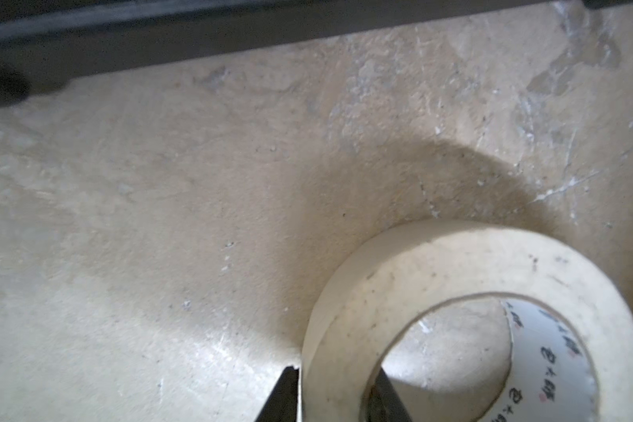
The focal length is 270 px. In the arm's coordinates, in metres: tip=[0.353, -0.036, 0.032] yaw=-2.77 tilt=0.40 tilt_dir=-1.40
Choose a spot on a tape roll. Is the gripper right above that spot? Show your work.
Tape roll: pixel (563, 421)
Going straight down, the gripper lands at: (335, 382)
Error right in the image: about 0.084 m
Error up in the image: about -0.014 m
Image right, in the arm's axes = (cos(yaw), sin(yaw)) = (cos(-2.77), sin(-2.77)) = (-0.932, -0.363)
Image up, in the arm's axes = (-sin(yaw), cos(yaw)) = (0.363, -0.932)
Move = error right * image right + error up * image up = 0.084 * (-0.932, -0.363) + (-0.014) * (0.363, -0.932) = (-0.083, -0.017) m
Goal = tip + move = (0.353, -0.036) + (-0.083, -0.017) = (0.270, -0.053) m
Distance to move = sqrt((-0.083)^2 + (-0.017)^2) = 0.085 m
Lined up (within 0.02 m)? 0.085 >= 0.02, so no
